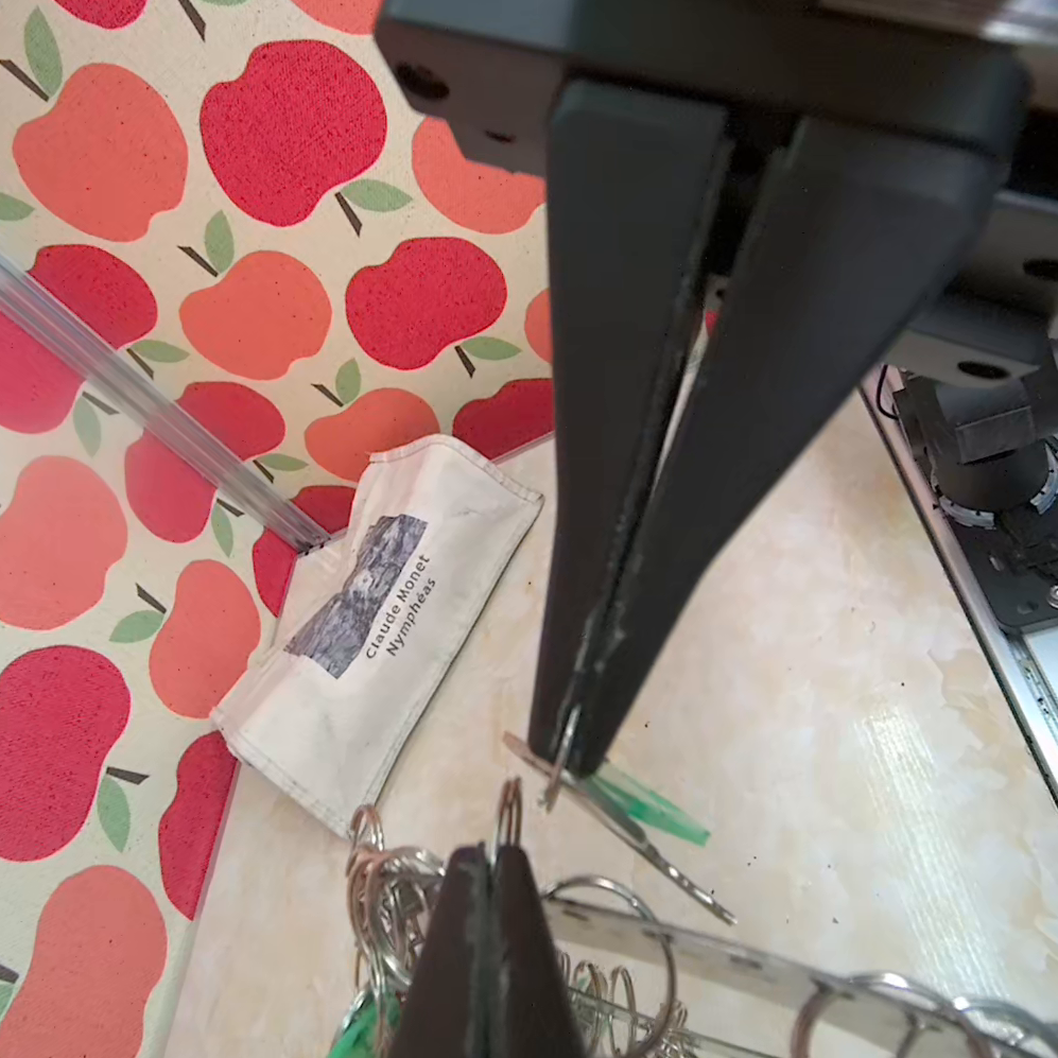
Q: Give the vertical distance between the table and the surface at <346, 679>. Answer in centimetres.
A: 7.1
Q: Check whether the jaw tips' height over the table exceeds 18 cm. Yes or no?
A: yes
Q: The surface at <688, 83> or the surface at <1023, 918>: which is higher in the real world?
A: surface at <688, 83>
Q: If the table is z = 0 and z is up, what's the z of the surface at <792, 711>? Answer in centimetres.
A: 0.0
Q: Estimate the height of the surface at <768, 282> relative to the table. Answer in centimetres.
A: 43.5
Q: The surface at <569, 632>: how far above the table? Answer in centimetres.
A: 41.3
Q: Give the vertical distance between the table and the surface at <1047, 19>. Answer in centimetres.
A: 43.7
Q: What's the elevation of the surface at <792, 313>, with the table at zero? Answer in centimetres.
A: 43.2
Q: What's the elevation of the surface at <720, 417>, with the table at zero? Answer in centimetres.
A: 42.7
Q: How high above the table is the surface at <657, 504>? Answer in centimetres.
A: 42.1
